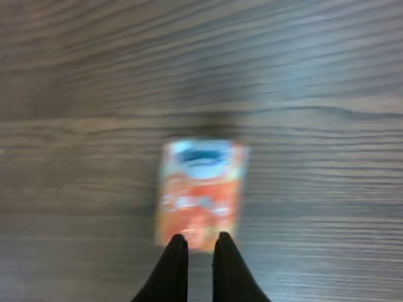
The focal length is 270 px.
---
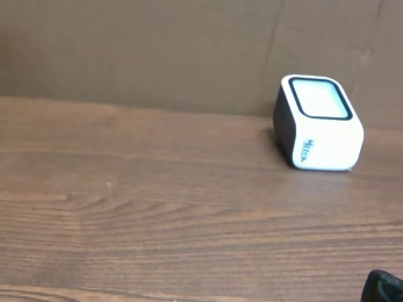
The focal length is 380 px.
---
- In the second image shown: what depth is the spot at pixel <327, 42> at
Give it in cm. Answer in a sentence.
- The camera is separated from the spot at pixel <327, 42> by 60.2 centimeters.
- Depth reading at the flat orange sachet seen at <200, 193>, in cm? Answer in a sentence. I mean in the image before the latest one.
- From where the picture was taken, the flat orange sachet seen at <200, 193> is about 15.0 centimeters away.
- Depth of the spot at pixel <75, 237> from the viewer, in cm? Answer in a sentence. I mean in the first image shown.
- Relative to the camera, the spot at pixel <75, 237> sits at a depth of 22.1 centimeters.
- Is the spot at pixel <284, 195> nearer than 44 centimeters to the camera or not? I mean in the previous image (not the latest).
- Yes.
